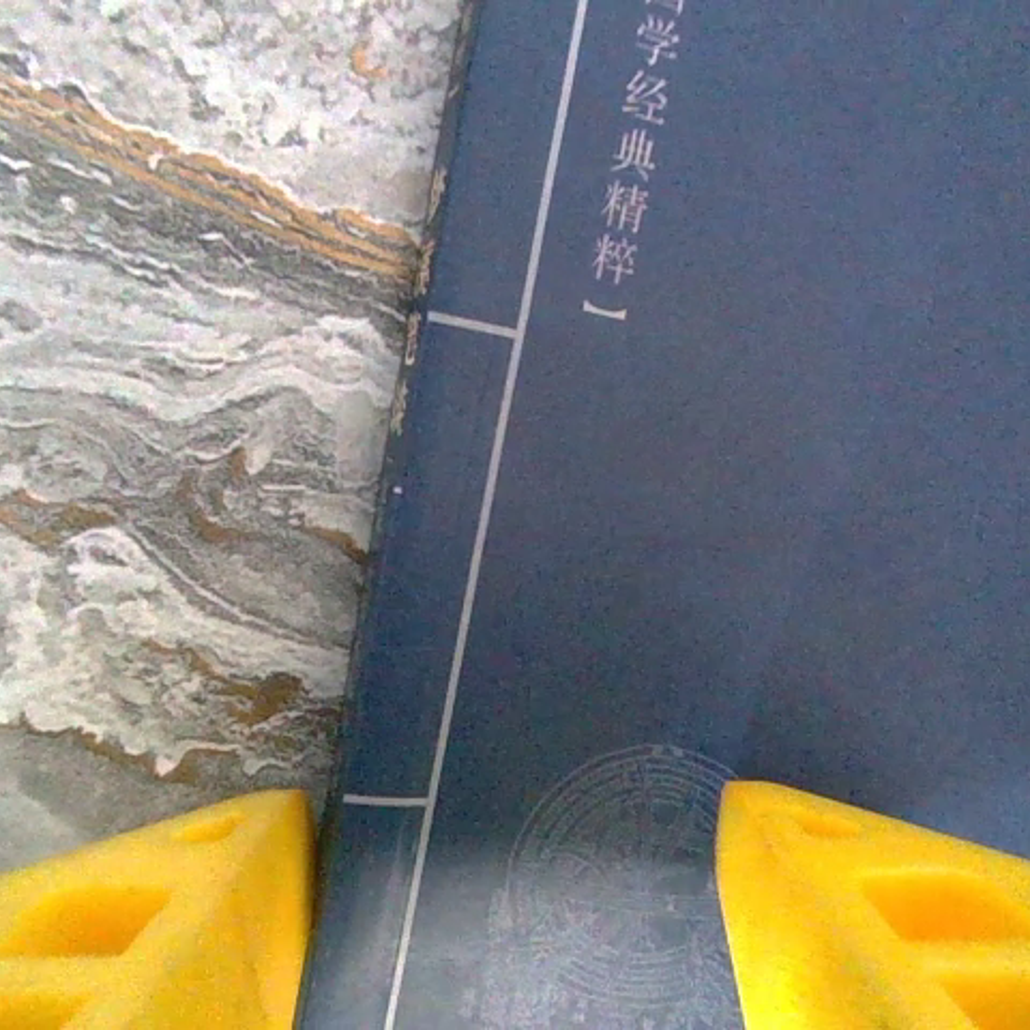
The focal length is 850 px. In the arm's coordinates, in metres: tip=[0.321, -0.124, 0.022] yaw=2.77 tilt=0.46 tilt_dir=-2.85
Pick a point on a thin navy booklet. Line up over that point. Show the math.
Thin navy booklet: at (769, 537)
Going straight down, the gripper lands at: (511, 833)
Gap right in the picture ≈ 0.028 m
Gap up in the picture ≈ 0.032 m
Picture right, in the arm's axes = (cos(yaw), sin(yaw)) = (cos(2.77), sin(2.77)) = (-0.932, 0.363)
Picture up, in the arm's axes = (-sin(yaw), cos(yaw)) = (-0.363, -0.932)
Move = gap right · picture right + gap up · picture up = 0.028 · (-0.932, 0.363) + 0.032 · (-0.363, -0.932) = (-0.038, -0.020) m
Target = tip + move = (0.321, -0.124) + (-0.038, -0.020) = (0.283, -0.144) m
Length of the move = √((-0.038)² + (-0.020)²) = 0.043 m
Lined up to begin with (within 0.02 m)? 0.043 ≥ 0.02, so no
